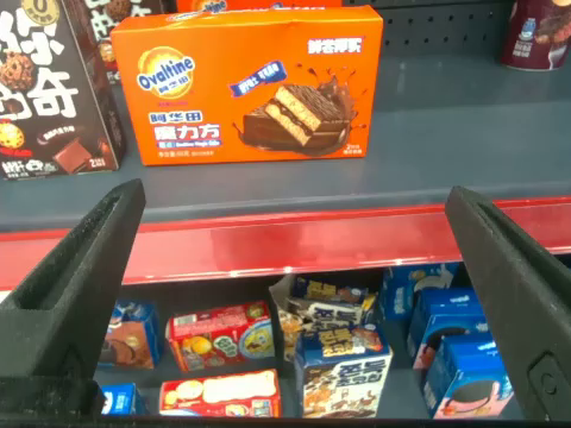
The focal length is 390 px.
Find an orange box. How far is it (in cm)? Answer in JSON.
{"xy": [249, 82], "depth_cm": 25.6}
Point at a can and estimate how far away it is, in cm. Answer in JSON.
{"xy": [545, 19], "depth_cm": 39.7}
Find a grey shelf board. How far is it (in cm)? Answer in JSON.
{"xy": [519, 134], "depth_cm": 31.9}
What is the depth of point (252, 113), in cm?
26.8
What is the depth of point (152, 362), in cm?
57.2
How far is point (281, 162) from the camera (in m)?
0.291
